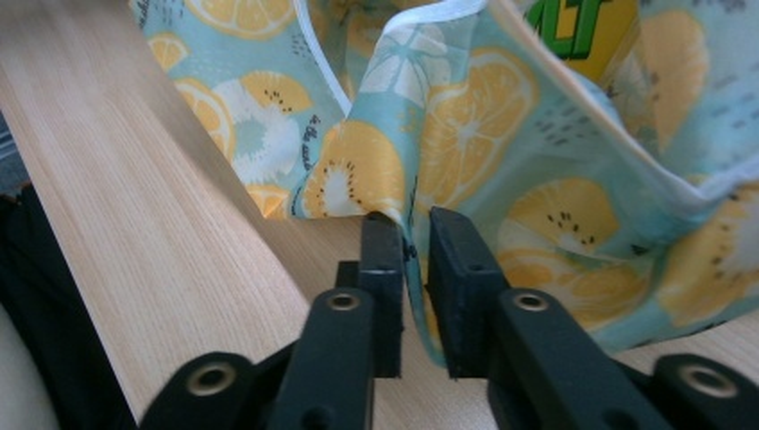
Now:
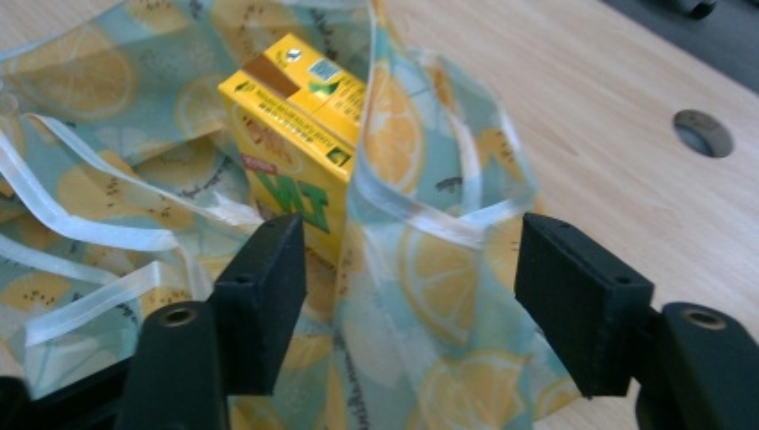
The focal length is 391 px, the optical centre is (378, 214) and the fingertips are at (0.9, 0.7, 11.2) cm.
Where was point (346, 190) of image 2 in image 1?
out of view
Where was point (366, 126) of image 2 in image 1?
out of view
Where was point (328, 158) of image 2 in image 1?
out of view
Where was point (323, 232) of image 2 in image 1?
[576, 60]
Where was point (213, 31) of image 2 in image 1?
out of view
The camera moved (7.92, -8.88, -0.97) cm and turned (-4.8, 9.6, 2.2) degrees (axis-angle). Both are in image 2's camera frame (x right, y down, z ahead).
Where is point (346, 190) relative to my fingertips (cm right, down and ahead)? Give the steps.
In image 1: out of view, so can't triangulate
Depth by eye ~ 13.2 cm
Right of the camera = (x - centre x) * depth / focal length = (346 - 378) * 13.2 / 391 = -1.1 cm
Down from the camera = (y - centre y) * depth / focal length = (190 - 214) * 13.2 / 391 = -0.8 cm
Offset = (right, down, depth) - fingertips = (-1.1, -0.8, 13.2) - (0.9, 0.7, 11.2) = (-2.0, -1.5, 2.0) cm
Is that point where the fingertips would close? no
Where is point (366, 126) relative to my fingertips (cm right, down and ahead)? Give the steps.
In image 1: out of view, so can't triangulate
Depth by eye ~ 13.6 cm
Right of the camera = (x - centre x) * depth / focal length = (366 - 378) * 13.6 / 391 = -0.4 cm
Down from the camera = (y - centre y) * depth / focal length = (126 - 214) * 13.6 / 391 = -3.1 cm
Offset = (right, down, depth) - fingertips = (-0.4, -3.1, 13.6) - (0.9, 0.7, 11.2) = (-1.3, -3.8, 2.4) cm
Is that point where the fingertips would close? no
